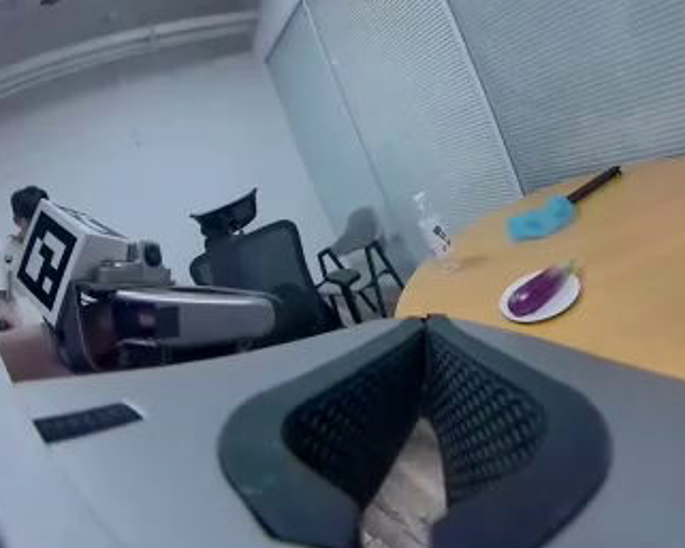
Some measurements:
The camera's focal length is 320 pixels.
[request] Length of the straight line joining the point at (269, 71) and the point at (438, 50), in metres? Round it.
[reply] ~2.2 m
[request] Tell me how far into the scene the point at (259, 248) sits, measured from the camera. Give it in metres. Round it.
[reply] ~1.6 m
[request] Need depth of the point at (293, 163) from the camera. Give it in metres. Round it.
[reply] ~3.0 m
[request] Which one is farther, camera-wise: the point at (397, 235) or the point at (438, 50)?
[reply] the point at (397, 235)
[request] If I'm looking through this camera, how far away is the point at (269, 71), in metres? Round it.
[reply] ~2.8 m
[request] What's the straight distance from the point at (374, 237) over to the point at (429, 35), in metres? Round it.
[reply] ~1.3 m
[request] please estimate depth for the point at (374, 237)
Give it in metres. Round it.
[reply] ~2.1 m
